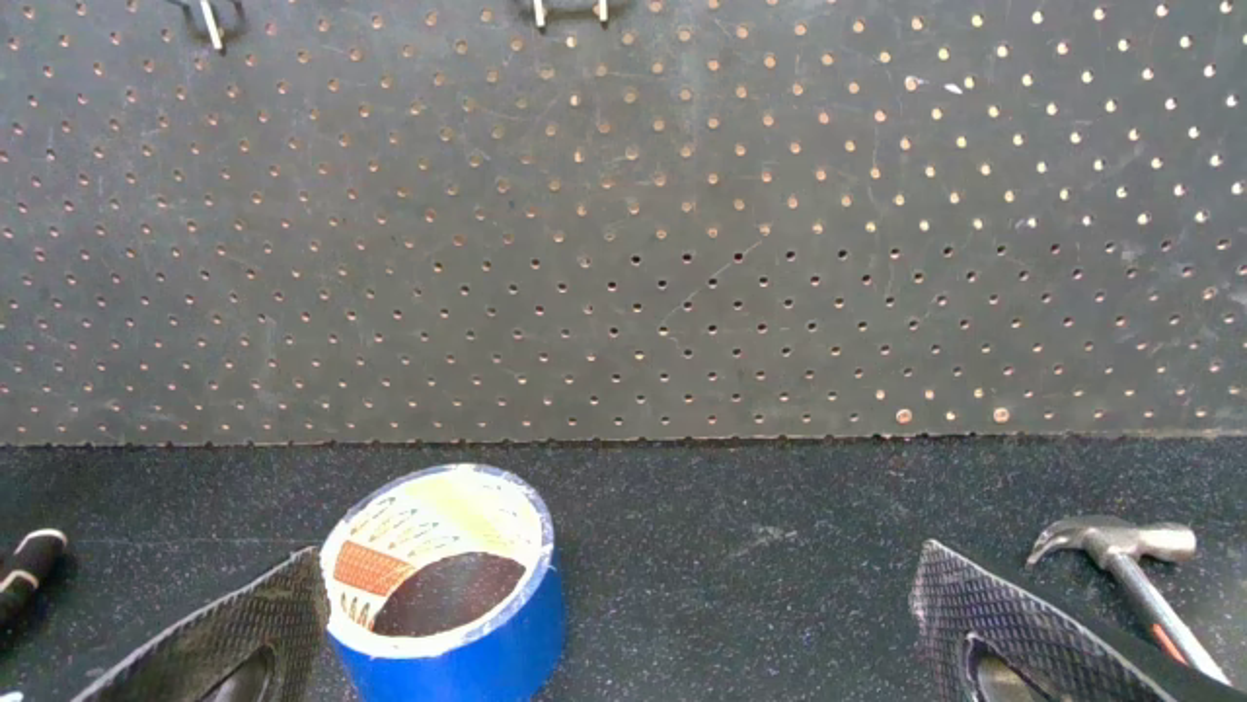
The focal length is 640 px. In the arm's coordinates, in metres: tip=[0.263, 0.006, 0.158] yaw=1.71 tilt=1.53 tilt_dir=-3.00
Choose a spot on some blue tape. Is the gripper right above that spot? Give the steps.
Blue tape: at (495, 665)
Going straight down, the gripper lands: below the image
Error right in the image ≈ -0.050 m
Error up in the image ≈ 0.063 m
Image right, in the arm's axes = (cos(yaw), sin(yaw)) = (cos(1.71), sin(1.71)) = (-0.139, 0.990)
Image up, in the arm's axes = (-sin(yaw), cos(yaw)) = (-0.990, -0.139)
Move = error right · image right + error up · image up = -0.050 · (-0.139, 0.990) + 0.063 · (-0.990, -0.139) = (-0.055, -0.058) m
Target = tip + move = (0.263, 0.006) + (-0.055, -0.058) = (0.208, -0.052) m
Length of the move = √((-0.055)² + (-0.058)²) = 0.080 m
Lined up (within 0.02 m)? 0.080 ≥ 0.02, so no
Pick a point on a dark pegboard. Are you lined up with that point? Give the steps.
Dark pegboard: at (716, 217)
Going straight down, the gripper lands: below the image
Error right in the image ≈ 0.041 m
Error up in the image ≈ 0.236 m
Image right, in the arm's axes = (cos(yaw), sin(yaw)) = (cos(1.71), sin(1.71)) = (-0.139, 0.990)
Image up, in the arm's axes = (-sin(yaw), cos(yaw)) = (-0.990, -0.139)
Move = error right · image right + error up · image up = 0.041 · (-0.139, 0.990) + 0.236 · (-0.990, -0.139) = (-0.239, 0.008) m
Target = tip + move = (0.263, 0.006) + (-0.239, 0.008) = (0.024, 0.014) m
Length of the move = √((-0.239)² + 0.008²) = 0.239 m
Lined up (within 0.02 m)? 0.239 ≥ 0.02, so no
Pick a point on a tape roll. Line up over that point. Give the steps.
Tape roll: at (439, 558)
Going straight down, the gripper lands: below the image
Error right in the image ≈ -0.094 m
Error up in the image ≈ 0.136 m
Image right, in the arm's axes = (cos(yaw), sin(yaw)) = (cos(1.71), sin(1.71)) = (-0.139, 0.990)
Image up, in the arm's axes = (-sin(yaw), cos(yaw)) = (-0.990, -0.139)
Move = error right · image right + error up · image up = -0.094 · (-0.139, 0.990) + 0.136 · (-0.990, -0.139) = (-0.122, -0.112) m
Target = tip + move = (0.263, 0.006) + (-0.122, -0.112) = (0.141, -0.106) m
Length of the move = √((-0.122)² + (-0.112)²) = 0.166 m
Lined up already (within 0.02 m)? 0.166 ≥ 0.02, so no
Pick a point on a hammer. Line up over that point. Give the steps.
Hammer: at (1115, 543)
Going straight down, the gripper lands: below the image
Error right in the image ≈ 0.198 m
Error up in the image ≈ 0.123 m
Image right, in the arm's axes = (cos(yaw), sin(yaw)) = (cos(1.71), sin(1.71)) = (-0.139, 0.990)
Image up, in the arm's axes = (-sin(yaw), cos(yaw)) = (-0.990, -0.139)
Move = error right · image right + error up · image up = 0.198 · (-0.139, 0.990) + 0.123 · (-0.990, -0.139) = (-0.149, 0.179) m
Target = tip + move = (0.263, 0.006) + (-0.149, 0.179) = (0.114, 0.185) m
Length of the move = √((-0.149)² + 0.179²) = 0.233 m
Lined up already (within 0.02 m)? 0.233 ≥ 0.02, so no
